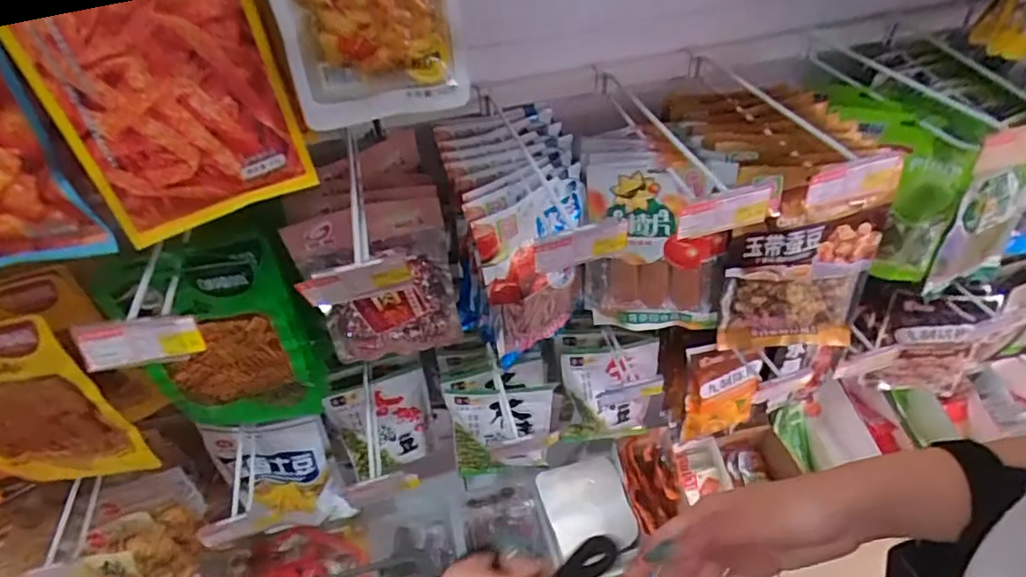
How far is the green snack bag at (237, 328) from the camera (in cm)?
64.3
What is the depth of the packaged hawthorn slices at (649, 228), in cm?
67.3
